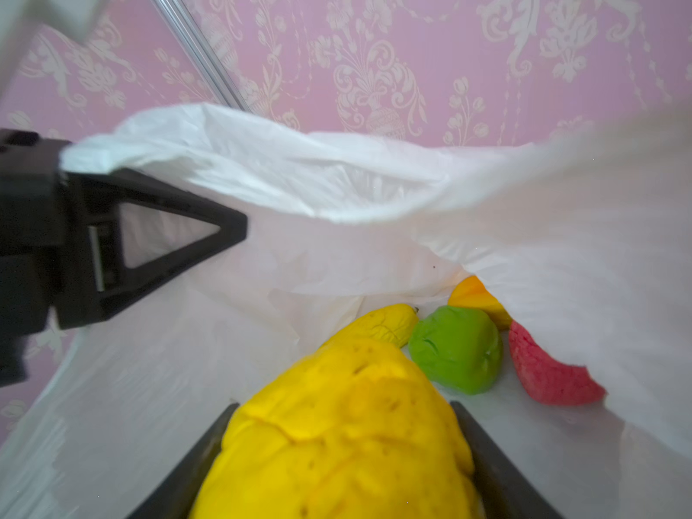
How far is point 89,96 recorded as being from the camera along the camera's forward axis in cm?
48.5

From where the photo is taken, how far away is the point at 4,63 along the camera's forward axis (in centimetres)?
9.2

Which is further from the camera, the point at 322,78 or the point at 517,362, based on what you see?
the point at 322,78

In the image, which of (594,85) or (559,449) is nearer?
(559,449)

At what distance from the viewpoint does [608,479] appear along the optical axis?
19.7 cm

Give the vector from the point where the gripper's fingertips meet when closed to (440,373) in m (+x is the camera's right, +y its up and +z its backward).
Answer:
(0.083, -0.043, -0.158)

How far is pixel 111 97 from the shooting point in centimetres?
50.8

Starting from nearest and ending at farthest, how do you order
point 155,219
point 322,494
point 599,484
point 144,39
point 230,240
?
1. point 322,494
2. point 155,219
3. point 230,240
4. point 599,484
5. point 144,39

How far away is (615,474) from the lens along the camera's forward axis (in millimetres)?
197

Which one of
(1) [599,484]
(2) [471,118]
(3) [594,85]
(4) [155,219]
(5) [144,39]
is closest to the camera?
(4) [155,219]

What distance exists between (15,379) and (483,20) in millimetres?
533

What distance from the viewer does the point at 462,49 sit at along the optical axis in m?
0.419

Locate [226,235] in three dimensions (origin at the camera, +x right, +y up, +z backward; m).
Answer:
(-0.067, 0.013, -0.164)

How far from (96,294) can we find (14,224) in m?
0.045

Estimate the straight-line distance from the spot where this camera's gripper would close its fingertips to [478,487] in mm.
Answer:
41

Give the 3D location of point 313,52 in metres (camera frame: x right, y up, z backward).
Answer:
(-0.059, 0.351, -0.521)

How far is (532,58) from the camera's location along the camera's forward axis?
1.281 feet

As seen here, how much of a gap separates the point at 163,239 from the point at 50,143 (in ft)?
0.175

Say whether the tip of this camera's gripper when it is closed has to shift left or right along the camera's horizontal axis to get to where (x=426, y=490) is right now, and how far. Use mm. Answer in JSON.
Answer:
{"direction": "right", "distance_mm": 17}

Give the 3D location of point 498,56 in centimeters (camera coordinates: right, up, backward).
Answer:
(21.4, 26.8, -40.5)

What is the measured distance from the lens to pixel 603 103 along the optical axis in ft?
1.275

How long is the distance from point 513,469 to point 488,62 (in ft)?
1.622

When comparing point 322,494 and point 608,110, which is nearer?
point 322,494

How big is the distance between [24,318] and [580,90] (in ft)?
1.848

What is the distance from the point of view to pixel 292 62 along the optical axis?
0.551 metres

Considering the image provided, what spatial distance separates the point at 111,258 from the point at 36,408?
74mm

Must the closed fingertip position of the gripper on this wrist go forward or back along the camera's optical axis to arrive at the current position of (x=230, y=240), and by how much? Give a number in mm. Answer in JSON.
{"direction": "forward", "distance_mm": 70}
